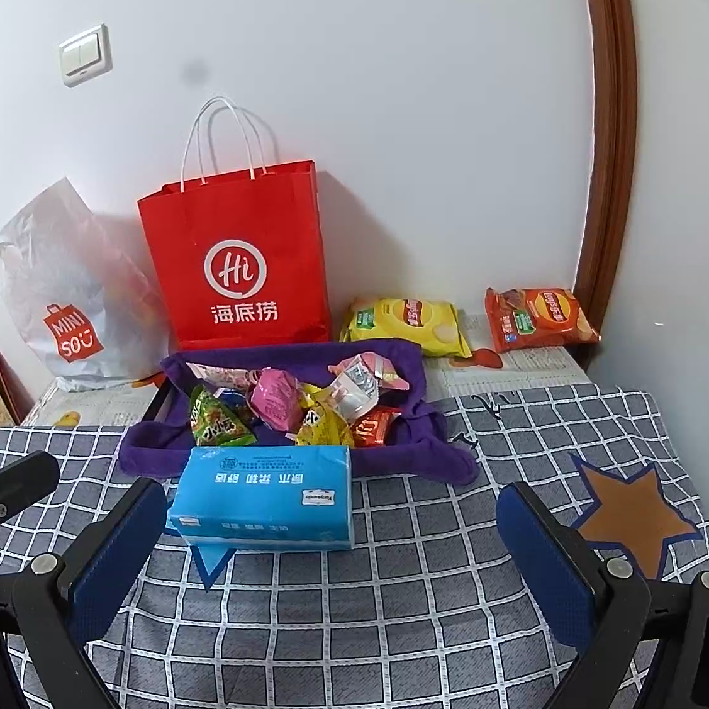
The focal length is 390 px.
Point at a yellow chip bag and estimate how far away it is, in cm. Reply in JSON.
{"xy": [407, 324], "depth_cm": 56.2}
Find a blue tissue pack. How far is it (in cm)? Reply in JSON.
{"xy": [265, 497], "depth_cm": 30.7}
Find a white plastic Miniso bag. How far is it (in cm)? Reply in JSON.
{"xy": [73, 302], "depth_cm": 45.0}
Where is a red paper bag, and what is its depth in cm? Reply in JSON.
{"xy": [237, 258], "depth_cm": 47.7}
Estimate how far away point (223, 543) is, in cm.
31.8
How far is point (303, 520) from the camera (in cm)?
29.1
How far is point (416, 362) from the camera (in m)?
0.486
